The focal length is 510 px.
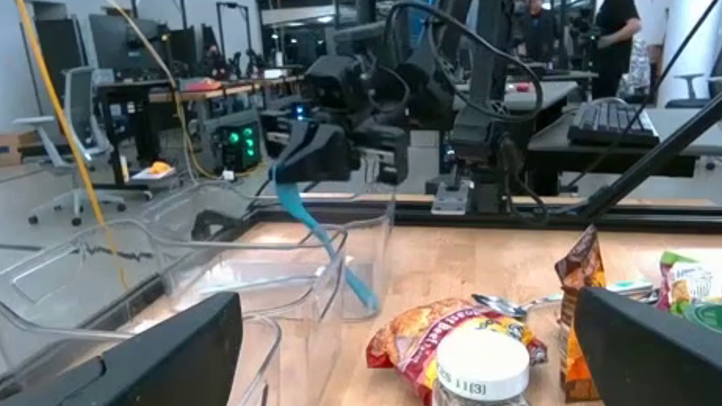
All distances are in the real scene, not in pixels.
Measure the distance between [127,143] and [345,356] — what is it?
4148 mm

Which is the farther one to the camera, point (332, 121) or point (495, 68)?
point (495, 68)

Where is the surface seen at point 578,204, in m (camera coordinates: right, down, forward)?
(0.315, 0.002, 0.735)

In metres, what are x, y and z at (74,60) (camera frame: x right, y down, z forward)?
(-2.585, -1.284, 4.558)

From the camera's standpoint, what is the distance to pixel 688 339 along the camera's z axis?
0.08 metres

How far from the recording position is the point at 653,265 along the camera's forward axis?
60.0cm

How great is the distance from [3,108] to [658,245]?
6.44 m

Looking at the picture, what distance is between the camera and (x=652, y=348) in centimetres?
8.1

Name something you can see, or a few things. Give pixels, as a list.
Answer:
- blue utensil (321, 243)

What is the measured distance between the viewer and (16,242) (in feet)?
10.58

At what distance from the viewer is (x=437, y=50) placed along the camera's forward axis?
614 mm

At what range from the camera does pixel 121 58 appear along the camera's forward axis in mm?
3726

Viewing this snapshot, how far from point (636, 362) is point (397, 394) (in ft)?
1.09

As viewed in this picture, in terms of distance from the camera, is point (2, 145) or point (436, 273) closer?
point (436, 273)

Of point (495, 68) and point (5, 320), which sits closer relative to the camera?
point (5, 320)

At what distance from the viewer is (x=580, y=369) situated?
377 millimetres

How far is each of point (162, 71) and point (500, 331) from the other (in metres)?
4.11

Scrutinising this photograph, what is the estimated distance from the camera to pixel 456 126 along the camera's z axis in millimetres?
724
